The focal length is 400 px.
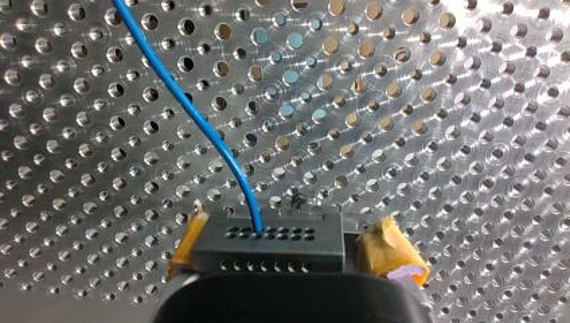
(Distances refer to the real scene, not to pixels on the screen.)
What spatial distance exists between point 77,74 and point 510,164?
0.26 m

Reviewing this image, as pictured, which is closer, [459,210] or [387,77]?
[387,77]

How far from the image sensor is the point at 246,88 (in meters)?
0.24

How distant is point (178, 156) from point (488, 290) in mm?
231

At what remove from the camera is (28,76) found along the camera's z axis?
0.24m

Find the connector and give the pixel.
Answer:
[269, 238]

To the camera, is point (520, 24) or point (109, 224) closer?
point (520, 24)

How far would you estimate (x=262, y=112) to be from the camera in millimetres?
241

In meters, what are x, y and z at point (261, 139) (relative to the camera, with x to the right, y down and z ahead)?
(-0.015, -0.021, 0.247)

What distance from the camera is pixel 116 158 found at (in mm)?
255

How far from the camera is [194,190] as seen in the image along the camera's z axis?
0.26 m

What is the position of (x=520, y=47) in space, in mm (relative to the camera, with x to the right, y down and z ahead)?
(129, -69, 224)

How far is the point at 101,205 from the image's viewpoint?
0.874ft

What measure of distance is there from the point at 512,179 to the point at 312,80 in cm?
14.0

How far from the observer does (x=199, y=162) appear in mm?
254

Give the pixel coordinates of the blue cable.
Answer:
(196,121)

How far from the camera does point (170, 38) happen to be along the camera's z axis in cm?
22.6

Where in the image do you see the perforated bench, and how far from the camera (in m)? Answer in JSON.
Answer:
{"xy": [436, 135], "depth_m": 0.244}

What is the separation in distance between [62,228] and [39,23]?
0.431 ft

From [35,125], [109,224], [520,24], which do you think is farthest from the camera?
[109,224]
